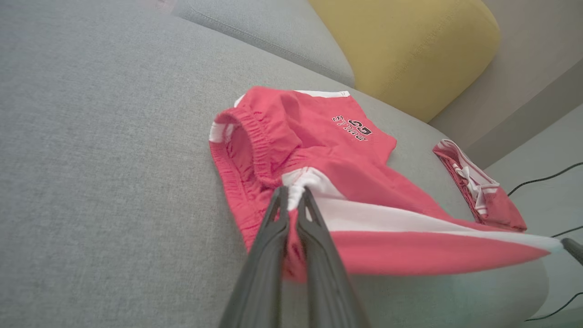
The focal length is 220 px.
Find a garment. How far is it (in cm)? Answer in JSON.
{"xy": [493, 207], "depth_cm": 37.2}
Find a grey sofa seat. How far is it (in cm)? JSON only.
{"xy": [122, 249], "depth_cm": 14.5}
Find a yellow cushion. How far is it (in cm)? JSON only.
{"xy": [417, 44], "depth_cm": 61.5}
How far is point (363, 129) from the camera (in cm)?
35.1
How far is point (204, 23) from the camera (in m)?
0.512
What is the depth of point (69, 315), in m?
0.120
